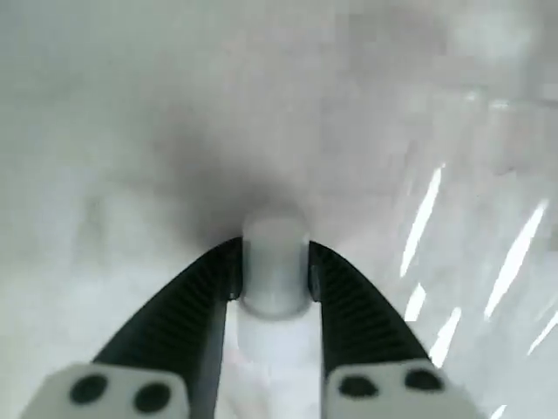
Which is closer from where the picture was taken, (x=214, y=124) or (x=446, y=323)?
(x=214, y=124)

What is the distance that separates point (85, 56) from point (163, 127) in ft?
0.095

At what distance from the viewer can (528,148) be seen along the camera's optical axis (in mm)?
146

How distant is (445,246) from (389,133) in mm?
53

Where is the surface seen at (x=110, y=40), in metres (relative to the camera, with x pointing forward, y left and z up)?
(0.116, 0.052, 0.050)

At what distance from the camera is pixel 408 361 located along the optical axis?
0.081 m

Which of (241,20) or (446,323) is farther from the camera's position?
(446,323)

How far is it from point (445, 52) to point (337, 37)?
0.037 metres

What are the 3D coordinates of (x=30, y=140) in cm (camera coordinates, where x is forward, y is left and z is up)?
(12.3, 8.0, 2.2)

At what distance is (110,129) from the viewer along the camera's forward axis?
0.125m

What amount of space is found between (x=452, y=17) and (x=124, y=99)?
10.7 centimetres

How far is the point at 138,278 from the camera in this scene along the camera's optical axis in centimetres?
14.6

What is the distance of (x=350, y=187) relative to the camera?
0.143 metres

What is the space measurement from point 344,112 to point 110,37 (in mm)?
75

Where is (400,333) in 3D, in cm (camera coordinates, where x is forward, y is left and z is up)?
(9.2, -2.7, -2.9)

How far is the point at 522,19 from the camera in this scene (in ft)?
0.423

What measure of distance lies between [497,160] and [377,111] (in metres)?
0.051

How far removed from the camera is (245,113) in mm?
129

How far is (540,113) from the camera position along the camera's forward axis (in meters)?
0.142

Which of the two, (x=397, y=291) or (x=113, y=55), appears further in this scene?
(x=397, y=291)

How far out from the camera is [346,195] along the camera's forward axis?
0.144 metres
